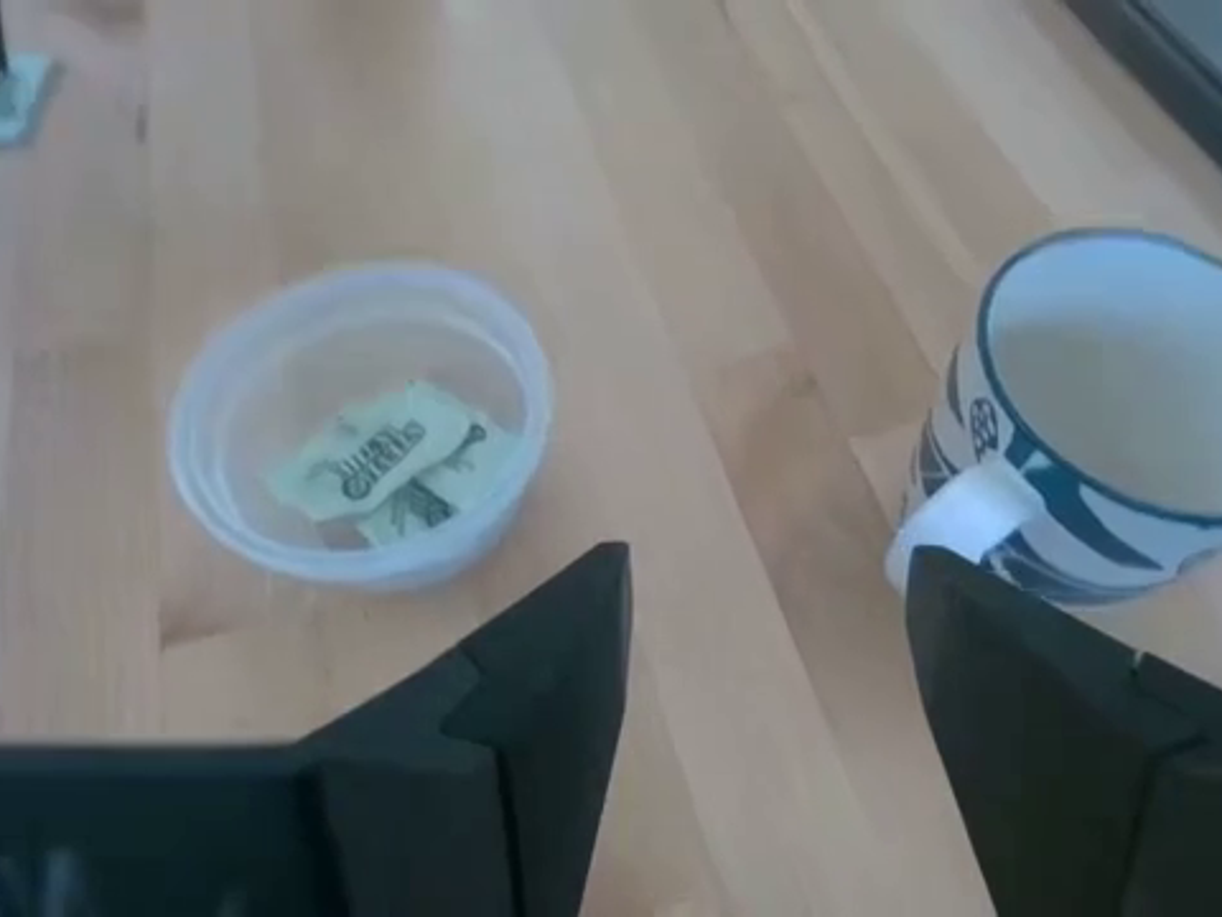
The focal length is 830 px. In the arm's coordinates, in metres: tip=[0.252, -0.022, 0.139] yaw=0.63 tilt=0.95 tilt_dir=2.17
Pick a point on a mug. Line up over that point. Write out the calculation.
Mug: pixel (1134, 434)
Spot straight below the gripper: (710, 815)
Offset right in the picture ≈ 0.119 m
Offset up in the picture ≈ 0.090 m
Picture right, in the arm's axes = (cos(yaw), sin(yaw)) = (cos(0.63), sin(0.63)) = (0.808, 0.589)
Picture up, in the arm's axes = (-sin(yaw), cos(yaw)) = (-0.589, 0.808)
Move = offset right × picture right + offset up × picture up = 0.119 × (0.808, 0.589) + 0.090 × (-0.589, 0.808) = (0.043, 0.143) m
Goal = tip + move = (0.252, -0.022) + (0.043, 0.143) = (0.295, 0.121) m
Length of the move = √(0.043² + 0.143²) = 0.149 m
Already lined up (within 0.02 m)? 0.149 ≥ 0.02, so no
